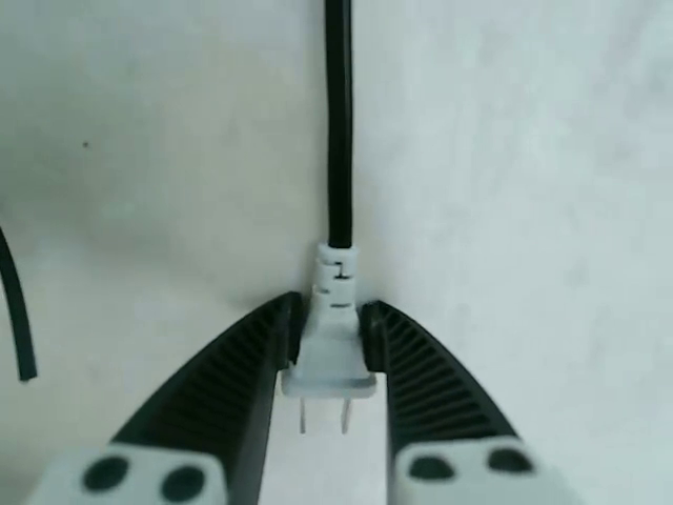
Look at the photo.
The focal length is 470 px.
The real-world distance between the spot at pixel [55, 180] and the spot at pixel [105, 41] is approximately 0.039 m.
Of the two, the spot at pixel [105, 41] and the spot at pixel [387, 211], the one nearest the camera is the spot at pixel [105, 41].
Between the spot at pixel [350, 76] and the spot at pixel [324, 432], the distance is 0.113 m.
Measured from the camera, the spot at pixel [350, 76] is 0.105 m away.
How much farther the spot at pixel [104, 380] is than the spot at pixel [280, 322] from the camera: 0.037 m.
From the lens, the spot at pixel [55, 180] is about 0.120 m away.
